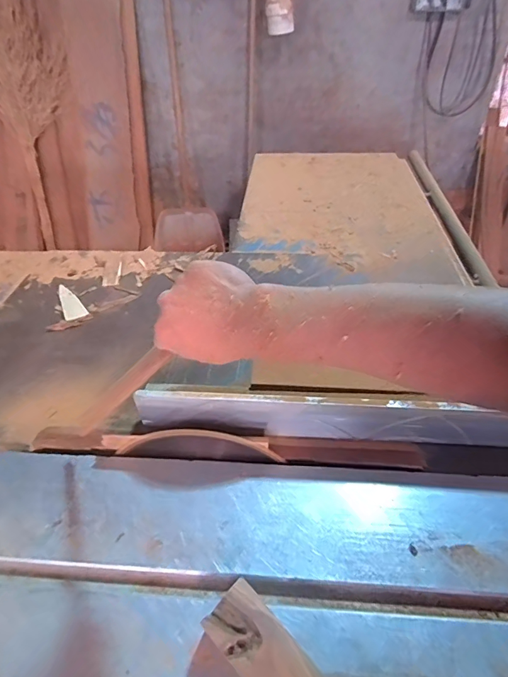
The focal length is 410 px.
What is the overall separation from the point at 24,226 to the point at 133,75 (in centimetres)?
92.3

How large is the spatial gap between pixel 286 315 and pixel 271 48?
6.423 feet

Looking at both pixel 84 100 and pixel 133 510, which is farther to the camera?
pixel 84 100

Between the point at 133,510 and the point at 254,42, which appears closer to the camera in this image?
the point at 133,510

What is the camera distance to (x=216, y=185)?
2.309 meters

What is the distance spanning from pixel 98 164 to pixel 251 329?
203.5cm

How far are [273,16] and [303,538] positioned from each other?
184.1 cm

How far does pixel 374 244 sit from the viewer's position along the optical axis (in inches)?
38.14

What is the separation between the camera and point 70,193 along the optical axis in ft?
6.698

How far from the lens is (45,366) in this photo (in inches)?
28.68

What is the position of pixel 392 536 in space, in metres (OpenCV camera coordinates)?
(0.167, 0.237, 0.498)

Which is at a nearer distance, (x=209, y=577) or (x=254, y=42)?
(x=209, y=577)

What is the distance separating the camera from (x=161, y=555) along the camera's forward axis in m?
0.496

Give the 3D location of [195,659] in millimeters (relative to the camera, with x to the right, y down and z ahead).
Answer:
(-58, 320, 425)

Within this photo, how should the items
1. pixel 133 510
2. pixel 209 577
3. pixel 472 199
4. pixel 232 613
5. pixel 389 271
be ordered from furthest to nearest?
pixel 472 199
pixel 389 271
pixel 133 510
pixel 209 577
pixel 232 613

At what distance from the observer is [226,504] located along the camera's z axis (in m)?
0.536

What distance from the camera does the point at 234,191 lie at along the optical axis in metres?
2.327

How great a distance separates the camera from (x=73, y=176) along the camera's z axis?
2.013m

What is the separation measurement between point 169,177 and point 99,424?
201.2cm

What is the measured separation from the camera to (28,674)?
0.424 metres

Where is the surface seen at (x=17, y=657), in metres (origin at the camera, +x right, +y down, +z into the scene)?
(-0.240, 0.322, 0.435)

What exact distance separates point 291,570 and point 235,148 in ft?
6.937

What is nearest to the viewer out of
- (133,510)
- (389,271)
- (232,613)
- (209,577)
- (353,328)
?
(353,328)
